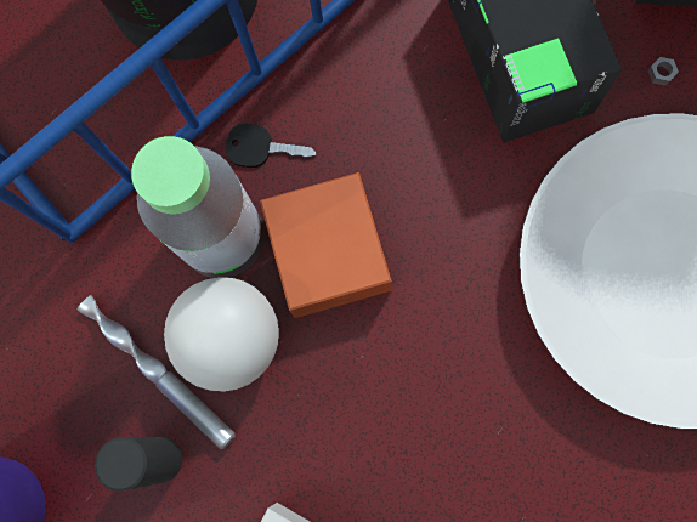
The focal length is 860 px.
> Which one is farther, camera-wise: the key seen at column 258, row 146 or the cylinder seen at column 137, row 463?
The farther one is the key.
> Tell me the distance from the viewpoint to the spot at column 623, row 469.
43.5 cm or so.
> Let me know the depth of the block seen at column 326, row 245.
43.3 cm, roughly.
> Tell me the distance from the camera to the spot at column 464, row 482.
43.7 cm, roughly.
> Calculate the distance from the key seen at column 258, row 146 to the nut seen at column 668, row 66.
They're about 23.1 cm apart.
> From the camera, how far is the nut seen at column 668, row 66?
The nut seen at column 668, row 66 sits about 47.2 cm away.
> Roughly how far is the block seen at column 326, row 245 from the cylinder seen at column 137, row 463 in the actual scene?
Around 13.8 cm.
